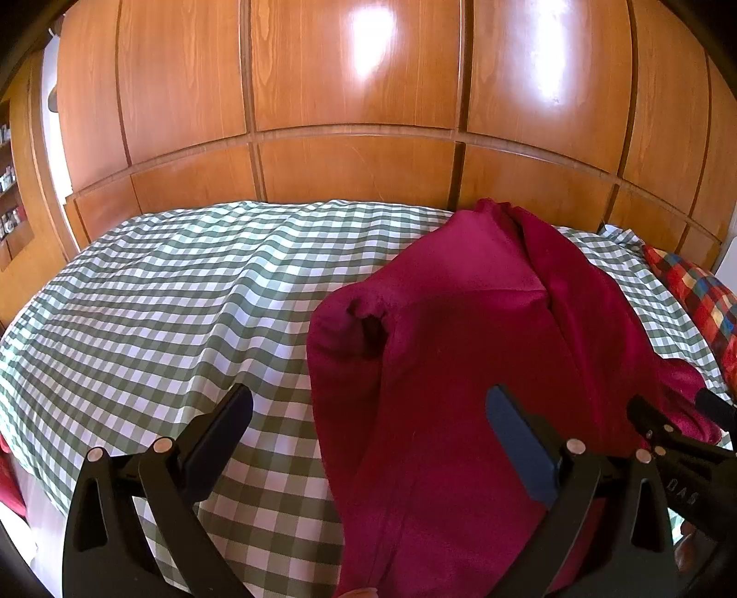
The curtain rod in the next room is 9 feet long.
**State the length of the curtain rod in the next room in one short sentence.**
The curtain rod is 9 feet long.

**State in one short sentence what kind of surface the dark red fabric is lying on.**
It is lying on a bed with a checked cover.

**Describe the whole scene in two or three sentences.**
A dark red piece of fabric that looks like a garment is spread over a bed with a green-and-white checked cover. Behind the bed is a curved panel of glossy brown wood, and a colourful checked cushion-like item sits at the right edge. Black gripper parts are visible in the foreground.

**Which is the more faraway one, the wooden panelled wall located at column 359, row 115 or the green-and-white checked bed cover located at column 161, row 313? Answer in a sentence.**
The wooden panelled wall is further away.

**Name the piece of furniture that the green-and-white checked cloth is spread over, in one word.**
Bed

